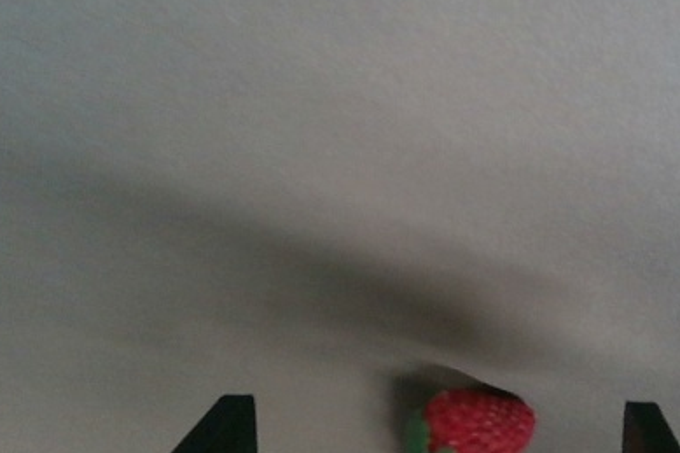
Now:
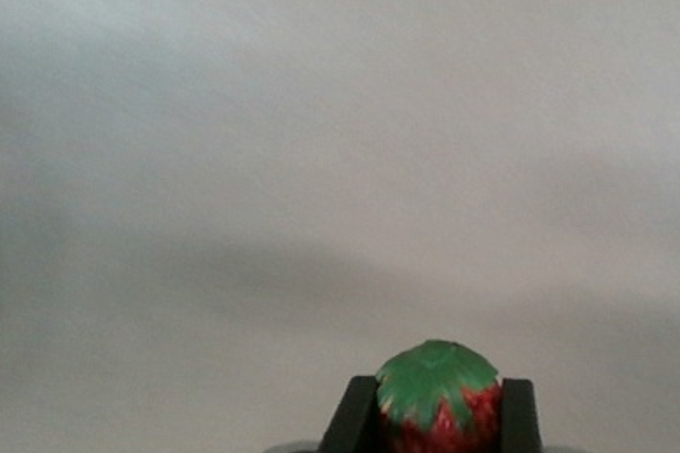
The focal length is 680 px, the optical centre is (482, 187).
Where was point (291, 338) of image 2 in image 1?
out of view
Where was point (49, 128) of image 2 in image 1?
out of view
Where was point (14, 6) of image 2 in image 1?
out of view
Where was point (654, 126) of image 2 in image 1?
out of view
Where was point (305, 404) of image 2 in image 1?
out of view
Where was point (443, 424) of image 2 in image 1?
moved
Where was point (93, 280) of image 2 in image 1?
out of view
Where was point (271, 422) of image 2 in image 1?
out of view
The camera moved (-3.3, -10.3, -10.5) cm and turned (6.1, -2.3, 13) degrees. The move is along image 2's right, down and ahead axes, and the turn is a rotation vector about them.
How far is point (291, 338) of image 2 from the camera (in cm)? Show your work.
Same point in image 1: out of view, so can't triangulate
Depth ≈ 27.5 cm
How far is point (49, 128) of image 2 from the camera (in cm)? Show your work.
Same point in image 1: out of view, so can't triangulate
Depth ≈ 26.4 cm
